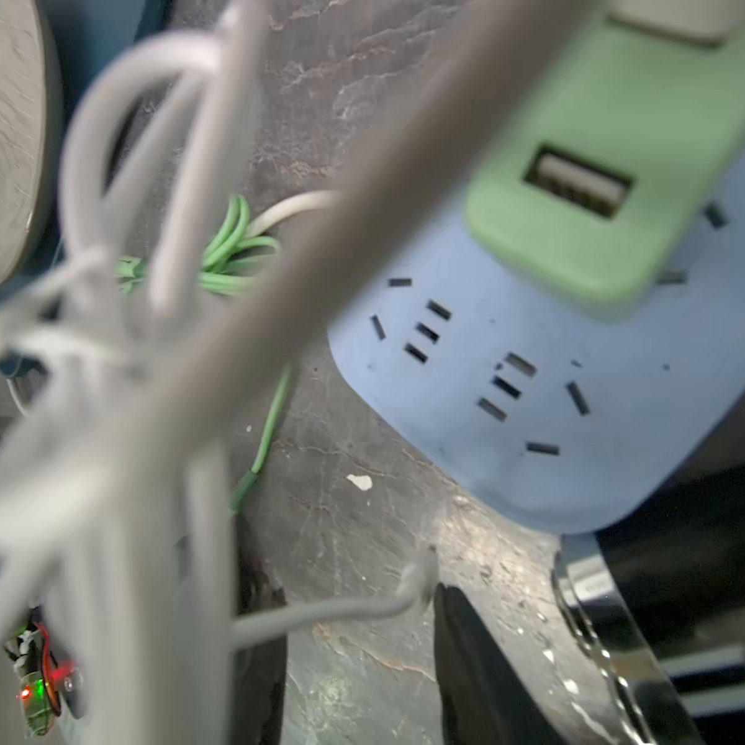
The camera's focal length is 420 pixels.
1. Check whether the green adapter lies right of the TCP. True or false?
true
2. Identify whether the end effector should move up or down in the wrist image to point at the green adapter. Use a full sentence.
To point straight at the green adapter, the robot's hand shifts in its camera picture up.
